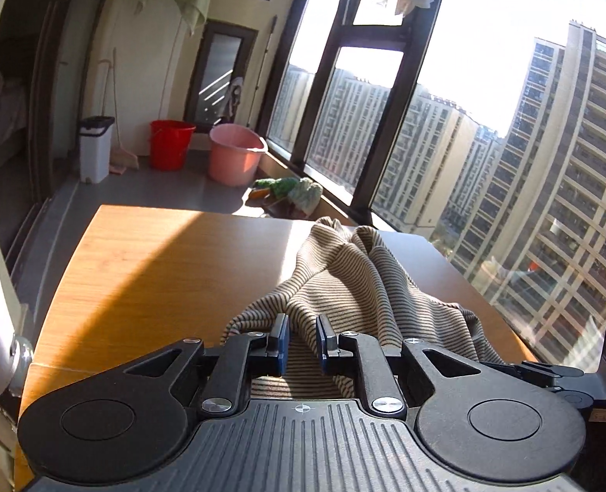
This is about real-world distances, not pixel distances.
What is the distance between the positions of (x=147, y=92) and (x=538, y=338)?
2676mm

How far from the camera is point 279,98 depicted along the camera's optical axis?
220.4 centimetres

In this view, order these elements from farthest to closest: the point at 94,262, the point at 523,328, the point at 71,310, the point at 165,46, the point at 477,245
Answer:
the point at 165,46
the point at 477,245
the point at 523,328
the point at 94,262
the point at 71,310

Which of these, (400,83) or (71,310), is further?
(400,83)

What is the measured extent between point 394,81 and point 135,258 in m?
1.330

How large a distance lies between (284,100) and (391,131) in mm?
1230

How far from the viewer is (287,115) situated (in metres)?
2.104

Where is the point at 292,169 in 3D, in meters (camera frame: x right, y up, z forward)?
(-0.068, 0.506, 1.851)

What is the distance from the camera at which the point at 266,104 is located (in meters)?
2.245

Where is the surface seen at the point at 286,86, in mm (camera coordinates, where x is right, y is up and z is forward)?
(-134, 1310, 2108)

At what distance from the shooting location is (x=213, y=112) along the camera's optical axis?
212.2 centimetres

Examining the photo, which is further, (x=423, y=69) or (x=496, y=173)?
(x=423, y=69)

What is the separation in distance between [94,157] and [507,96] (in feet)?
6.804

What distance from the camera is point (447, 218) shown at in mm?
1107

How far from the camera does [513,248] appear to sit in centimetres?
86.0

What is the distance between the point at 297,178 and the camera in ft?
5.743

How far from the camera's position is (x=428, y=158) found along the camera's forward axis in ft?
3.801

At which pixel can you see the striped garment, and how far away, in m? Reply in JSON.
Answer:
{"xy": [362, 289], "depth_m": 0.242}
